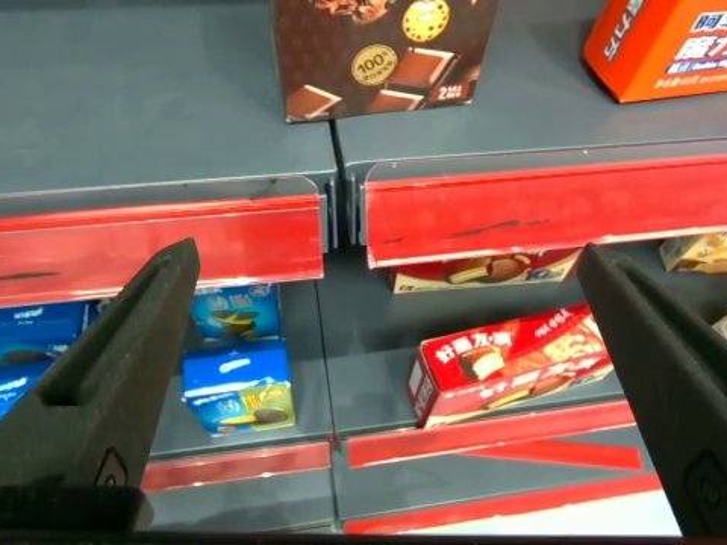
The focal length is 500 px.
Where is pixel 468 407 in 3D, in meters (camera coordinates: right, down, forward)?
(0.106, 0.137, 0.501)

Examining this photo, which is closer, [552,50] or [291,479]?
[552,50]

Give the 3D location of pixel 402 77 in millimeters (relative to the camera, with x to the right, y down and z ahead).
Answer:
(16, -82, 209)

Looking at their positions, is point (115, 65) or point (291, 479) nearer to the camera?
point (115, 65)

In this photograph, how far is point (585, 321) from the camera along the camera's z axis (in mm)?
476

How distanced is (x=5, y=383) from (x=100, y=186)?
0.359 meters

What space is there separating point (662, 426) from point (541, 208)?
0.137 m

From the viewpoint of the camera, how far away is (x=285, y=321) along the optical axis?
22.92 inches

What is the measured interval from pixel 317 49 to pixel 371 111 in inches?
1.53

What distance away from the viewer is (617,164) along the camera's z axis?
21.2cm

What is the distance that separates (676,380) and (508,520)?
575 mm

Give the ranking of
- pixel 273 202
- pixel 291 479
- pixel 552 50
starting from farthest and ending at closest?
pixel 291 479 > pixel 552 50 > pixel 273 202

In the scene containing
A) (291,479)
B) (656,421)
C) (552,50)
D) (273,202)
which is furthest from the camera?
(291,479)

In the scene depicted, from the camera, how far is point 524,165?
21.1cm

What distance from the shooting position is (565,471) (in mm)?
582

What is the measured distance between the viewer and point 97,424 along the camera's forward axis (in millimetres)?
71

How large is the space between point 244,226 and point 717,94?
231 mm

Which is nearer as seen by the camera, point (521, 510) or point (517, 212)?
point (517, 212)

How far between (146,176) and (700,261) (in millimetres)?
654

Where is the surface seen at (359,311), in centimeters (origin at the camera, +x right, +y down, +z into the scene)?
(-0.5, 4.6, 59.4)

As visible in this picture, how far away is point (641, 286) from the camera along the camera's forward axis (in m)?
0.105

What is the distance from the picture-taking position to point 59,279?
0.657 ft

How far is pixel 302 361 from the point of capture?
558 mm
